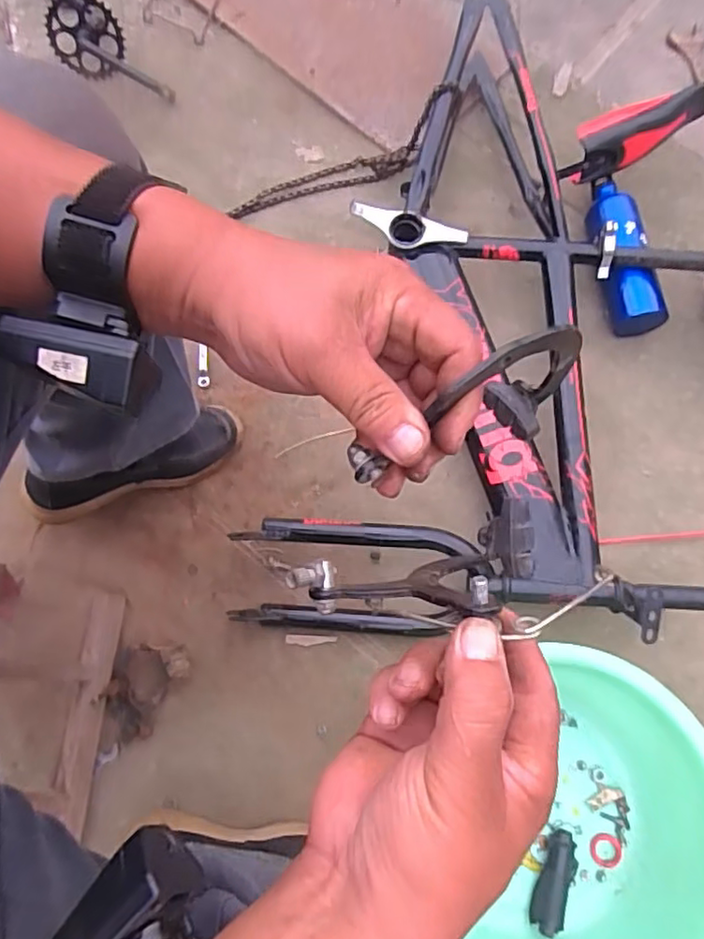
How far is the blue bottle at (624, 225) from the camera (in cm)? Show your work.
Opposite edges: (599, 180), (643, 335)
Real size ≈ 22.3 cm
Apparent size = √((643 - 599)² + (335 - 180)²) = 161 px
Focal length ≈ 620 px
Depth = focal length · real size / apparent size = 620 · 22.3 / 161 = 85.9 cm
